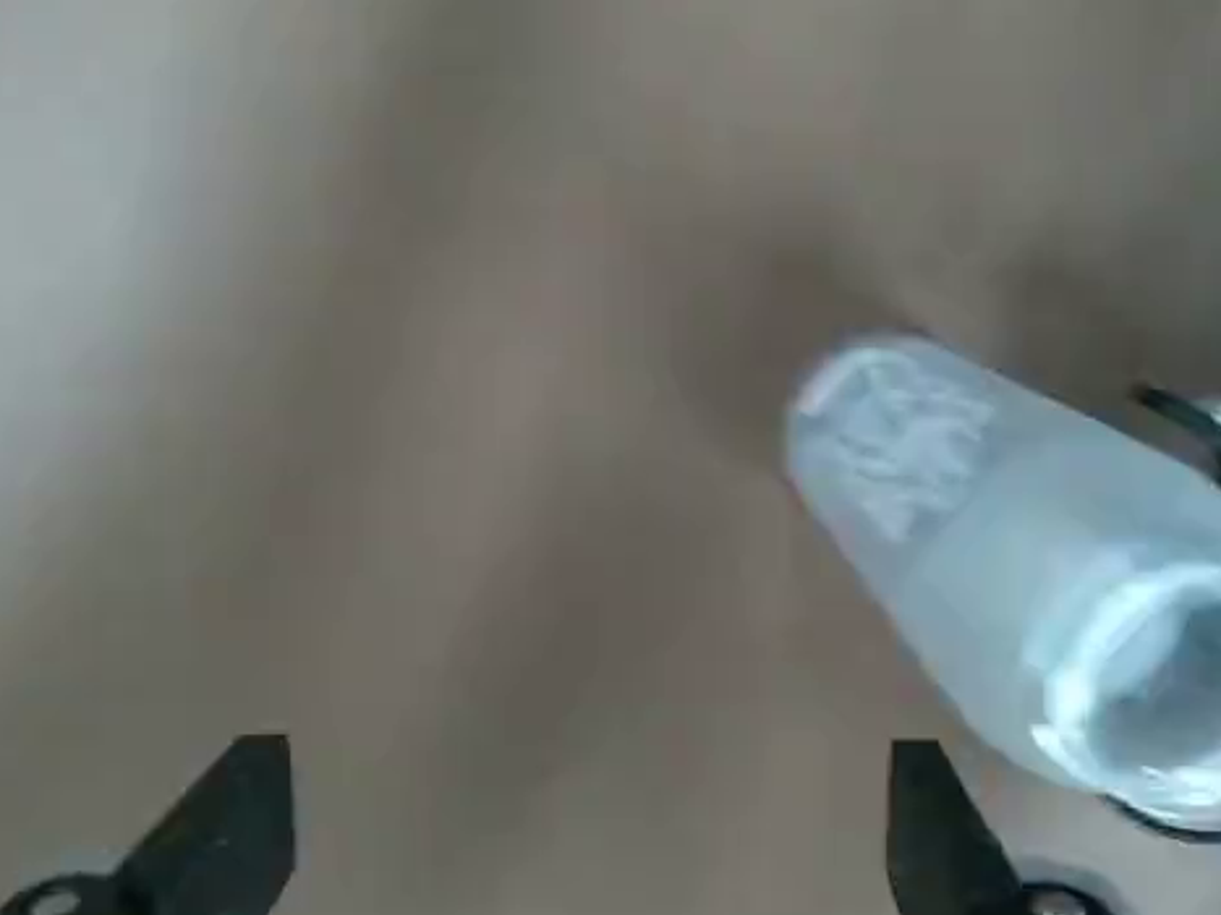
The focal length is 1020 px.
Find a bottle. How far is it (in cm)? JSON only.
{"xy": [1107, 618], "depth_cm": 23.7}
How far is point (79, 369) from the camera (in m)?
0.41
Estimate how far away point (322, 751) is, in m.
0.46
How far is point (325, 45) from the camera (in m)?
0.39
